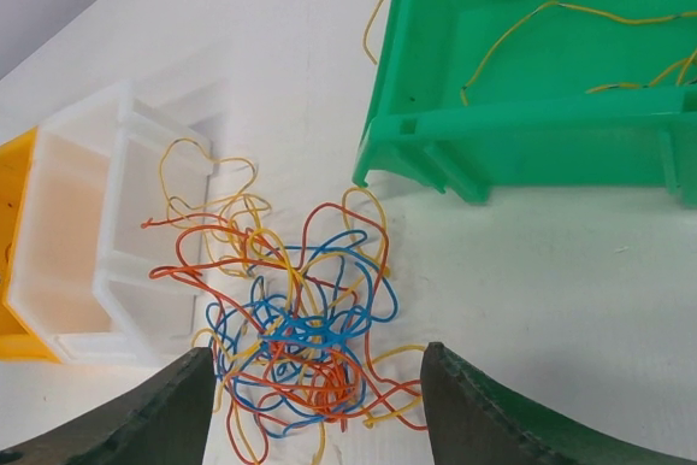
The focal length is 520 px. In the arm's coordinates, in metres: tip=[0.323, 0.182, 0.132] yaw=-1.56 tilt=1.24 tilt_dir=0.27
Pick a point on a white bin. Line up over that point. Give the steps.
White bin: at (81, 240)
Going straight down, the gripper lands at: (474, 387)
Gap right in the image ≈ -0.331 m
Gap up in the image ≈ 0.146 m
Image right, in the arm's axes = (cos(yaw), sin(yaw)) = (cos(-1.56), sin(-1.56)) = (0.011, -1.000)
Image up, in the arm's axes = (-sin(yaw), cos(yaw)) = (1.000, 0.011)
Move = gap right × image right + gap up × image up = -0.331 × (0.011, -1.000) + 0.146 × (1.000, 0.011) = (0.142, 0.333) m
Goal = tip + move = (0.323, 0.182) + (0.142, 0.333) = (0.465, 0.515) m
Distance to move = √(0.142² + 0.333²) = 0.362 m
Lined up already (within 0.02 m)? 0.362 ≥ 0.02, so no
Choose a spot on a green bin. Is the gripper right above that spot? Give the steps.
Green bin: at (582, 122)
Going straight down, the gripper lands at: (474, 387)
Gap right in the image ≈ 0.071 m
Gap up in the image ≈ 0.071 m
Image right, in the arm's axes = (cos(yaw), sin(yaw)) = (cos(-1.56), sin(-1.56)) = (0.011, -1.000)
Image up, in the arm's axes = (-sin(yaw), cos(yaw)) = (1.000, 0.011)
Move = gap right × image right + gap up × image up = 0.071 × (0.011, -1.000) + 0.071 × (1.000, 0.011) = (0.072, -0.070) m
Goal = tip + move = (0.323, 0.182) + (0.072, -0.070) = (0.395, 0.112) m
Distance to move = √(0.072² + (-0.070)²) = 0.100 m
Lined up (within 0.02 m)? 0.100 ≥ 0.02, so no
